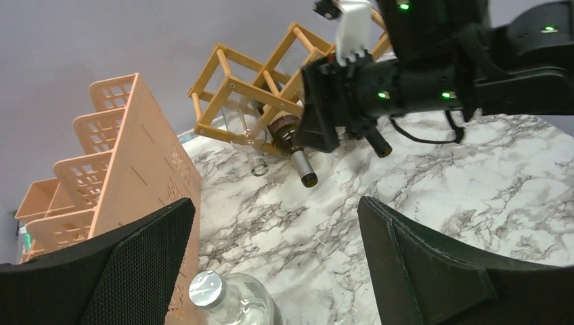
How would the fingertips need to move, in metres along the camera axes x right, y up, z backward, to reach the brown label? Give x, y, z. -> [0.000, 0.108, -0.420]
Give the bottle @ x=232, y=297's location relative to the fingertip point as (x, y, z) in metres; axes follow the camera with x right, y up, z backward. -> [-0.051, -0.116, -0.150]
